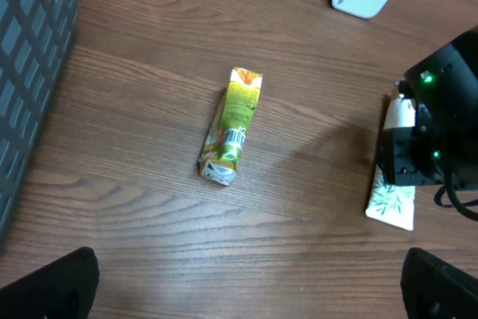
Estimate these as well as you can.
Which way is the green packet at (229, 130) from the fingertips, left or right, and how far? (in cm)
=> About 1.7 centimetres to the left.
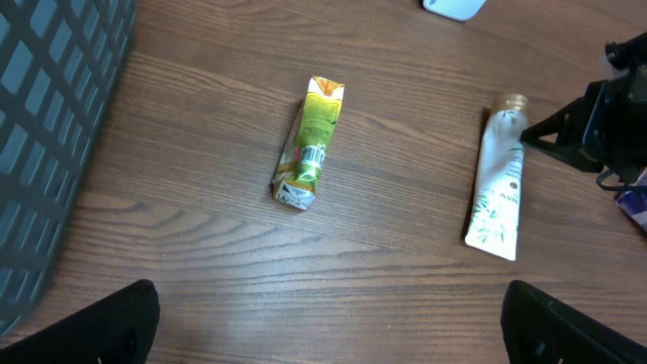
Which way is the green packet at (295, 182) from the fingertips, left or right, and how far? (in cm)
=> About 2.7 centimetres to the left.
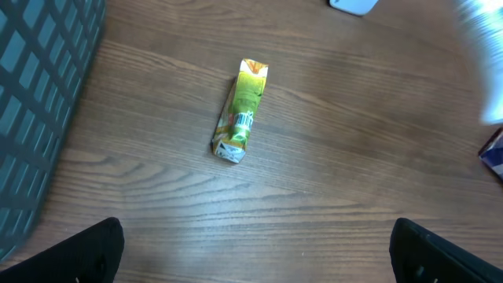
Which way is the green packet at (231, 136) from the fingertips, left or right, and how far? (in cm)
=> About 2.5 centimetres to the left.
